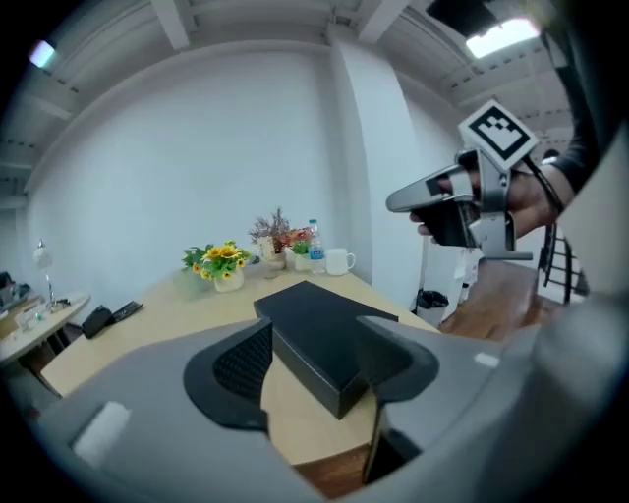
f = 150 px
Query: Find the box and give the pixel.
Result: (319, 330)
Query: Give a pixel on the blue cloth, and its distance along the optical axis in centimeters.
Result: I can't see the blue cloth here.
